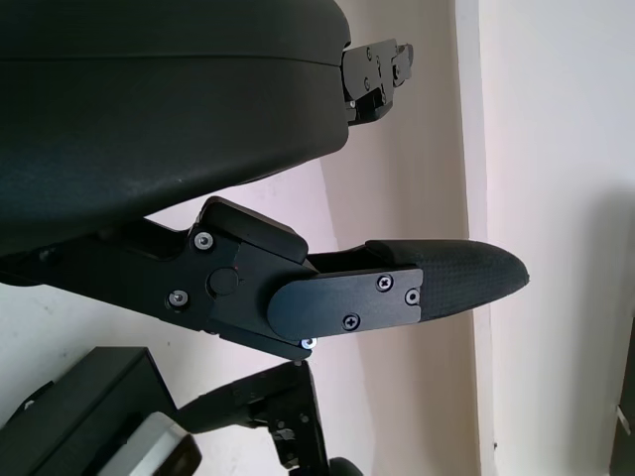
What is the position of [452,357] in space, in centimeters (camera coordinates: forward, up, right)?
(73.1, -23.2, 25.7)

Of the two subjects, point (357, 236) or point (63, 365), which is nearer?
point (63, 365)

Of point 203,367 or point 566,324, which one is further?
point 566,324

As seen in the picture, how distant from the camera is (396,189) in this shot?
617 mm

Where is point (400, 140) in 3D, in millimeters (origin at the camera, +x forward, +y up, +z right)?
(582, 141, 125)

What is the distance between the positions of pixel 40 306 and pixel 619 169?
2.429 feet

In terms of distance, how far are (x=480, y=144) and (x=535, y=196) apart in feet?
0.563

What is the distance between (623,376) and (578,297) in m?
0.216

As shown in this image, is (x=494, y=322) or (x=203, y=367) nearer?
(x=203, y=367)

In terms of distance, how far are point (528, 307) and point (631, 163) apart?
11.64 inches

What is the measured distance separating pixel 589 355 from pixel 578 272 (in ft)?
0.644

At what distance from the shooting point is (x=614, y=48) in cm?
53.0

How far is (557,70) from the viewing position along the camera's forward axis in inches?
21.76

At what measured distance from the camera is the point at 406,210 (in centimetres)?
62.8

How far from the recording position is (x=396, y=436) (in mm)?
852

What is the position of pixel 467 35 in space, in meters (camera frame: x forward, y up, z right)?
(0.490, 0.253, 0.192)

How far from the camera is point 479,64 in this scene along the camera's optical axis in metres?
0.502

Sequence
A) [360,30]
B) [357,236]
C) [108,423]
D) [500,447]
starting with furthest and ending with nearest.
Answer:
1. [500,447]
2. [357,236]
3. [360,30]
4. [108,423]

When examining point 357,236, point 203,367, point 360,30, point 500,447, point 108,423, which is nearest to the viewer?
point 108,423

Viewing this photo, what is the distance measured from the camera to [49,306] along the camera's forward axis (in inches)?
7.59

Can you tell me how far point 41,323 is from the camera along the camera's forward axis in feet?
0.618

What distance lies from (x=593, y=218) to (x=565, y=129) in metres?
0.163

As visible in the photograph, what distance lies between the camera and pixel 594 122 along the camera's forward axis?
57.3 centimetres
